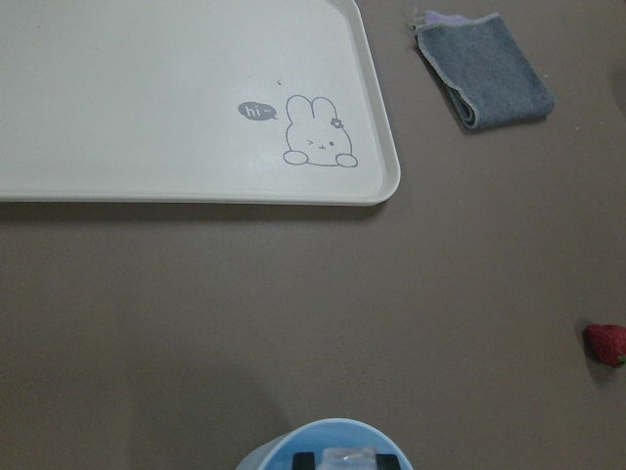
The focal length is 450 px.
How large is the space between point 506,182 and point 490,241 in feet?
0.223

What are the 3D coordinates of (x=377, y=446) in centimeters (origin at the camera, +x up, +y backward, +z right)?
(-8.7, -19.0, 2.7)

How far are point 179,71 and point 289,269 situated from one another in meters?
0.160

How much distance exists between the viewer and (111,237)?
261mm

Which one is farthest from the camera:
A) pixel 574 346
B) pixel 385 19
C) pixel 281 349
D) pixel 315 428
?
pixel 385 19

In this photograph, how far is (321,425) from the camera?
19.0 centimetres

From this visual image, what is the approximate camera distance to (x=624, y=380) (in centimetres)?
36.4

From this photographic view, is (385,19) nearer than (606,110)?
Yes

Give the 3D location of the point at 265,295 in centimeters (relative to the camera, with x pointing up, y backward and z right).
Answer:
(-3.6, -28.1, -3.0)

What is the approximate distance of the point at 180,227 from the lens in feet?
0.911

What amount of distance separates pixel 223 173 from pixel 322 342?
12.7 cm

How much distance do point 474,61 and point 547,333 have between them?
0.261 metres

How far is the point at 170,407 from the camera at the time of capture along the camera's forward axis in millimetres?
238

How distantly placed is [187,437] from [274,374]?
0.057 metres

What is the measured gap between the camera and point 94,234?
25.8 centimetres

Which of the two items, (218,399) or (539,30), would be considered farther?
(539,30)

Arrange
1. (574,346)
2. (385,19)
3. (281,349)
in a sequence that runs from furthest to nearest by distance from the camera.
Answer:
(385,19)
(574,346)
(281,349)

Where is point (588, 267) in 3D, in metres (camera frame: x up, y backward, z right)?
(-0.027, -0.399, 0.242)

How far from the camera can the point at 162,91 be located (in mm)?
309

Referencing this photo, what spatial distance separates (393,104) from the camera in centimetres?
38.9

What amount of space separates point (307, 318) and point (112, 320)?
0.367 ft

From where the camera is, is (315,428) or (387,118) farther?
(387,118)

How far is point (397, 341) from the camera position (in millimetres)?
302
